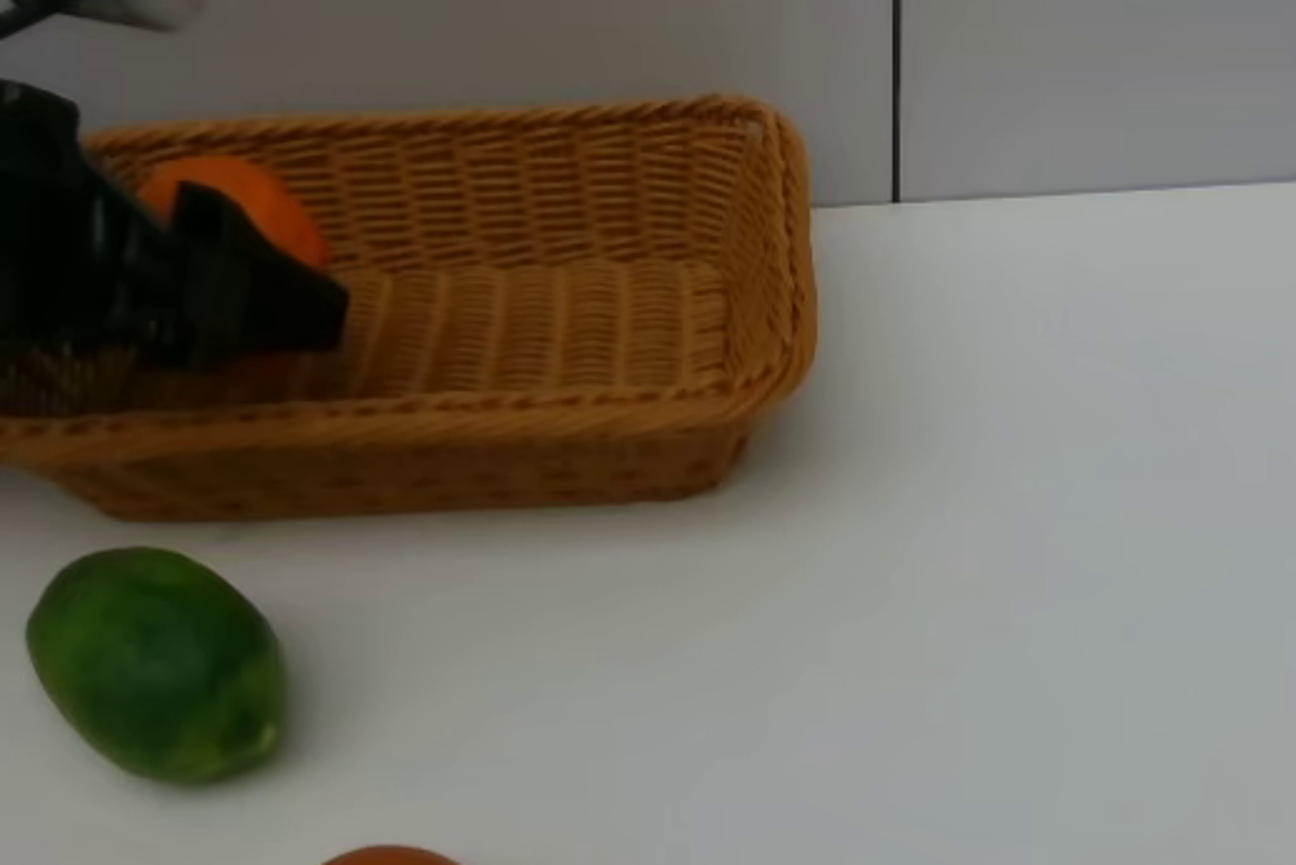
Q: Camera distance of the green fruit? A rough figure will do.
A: 0.44 meters or so.
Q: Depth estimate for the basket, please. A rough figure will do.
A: 0.64 meters.
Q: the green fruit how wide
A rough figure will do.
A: Somewhere near 0.08 meters.
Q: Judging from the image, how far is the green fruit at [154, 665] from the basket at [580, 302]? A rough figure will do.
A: Straight line: 0.26 meters.
